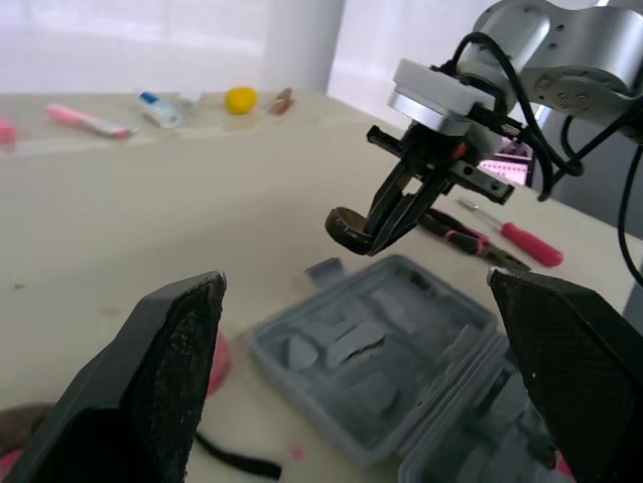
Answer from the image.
From the viewpoint of this photo, pixel x=610, y=89 is 26 centimetres away.
From the viewpoint of this photo, pixel x=317, y=337 is 28 centimetres away.
From the viewpoint of this photo, the pliers located at x=455, y=234 is 48 centimetres away.
